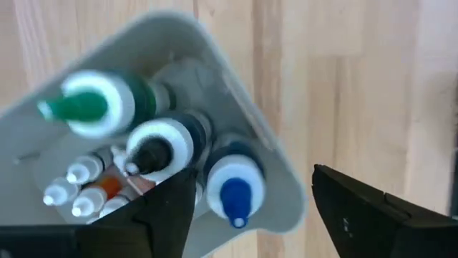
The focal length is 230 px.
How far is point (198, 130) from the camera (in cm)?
14.8
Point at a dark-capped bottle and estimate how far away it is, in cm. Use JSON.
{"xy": [159, 149], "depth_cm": 11.4}
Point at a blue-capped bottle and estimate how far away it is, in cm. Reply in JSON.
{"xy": [234, 188], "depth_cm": 11.1}
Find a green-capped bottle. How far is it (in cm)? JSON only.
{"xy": [100, 104], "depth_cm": 10.3}
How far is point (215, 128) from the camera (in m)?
0.199
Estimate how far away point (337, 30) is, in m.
0.194
